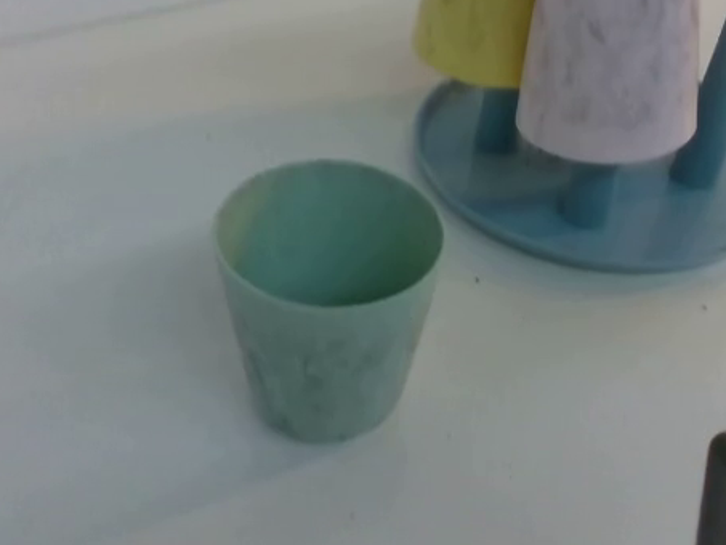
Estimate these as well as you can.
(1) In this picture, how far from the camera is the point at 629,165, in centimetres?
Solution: 47.6 centimetres
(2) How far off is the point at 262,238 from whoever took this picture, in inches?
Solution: 13.3 inches
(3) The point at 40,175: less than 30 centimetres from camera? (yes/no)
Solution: no
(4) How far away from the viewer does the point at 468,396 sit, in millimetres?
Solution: 369 millimetres
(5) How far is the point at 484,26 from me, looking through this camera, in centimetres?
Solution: 40.9 centimetres
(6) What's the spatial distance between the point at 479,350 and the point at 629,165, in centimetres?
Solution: 15.1 centimetres
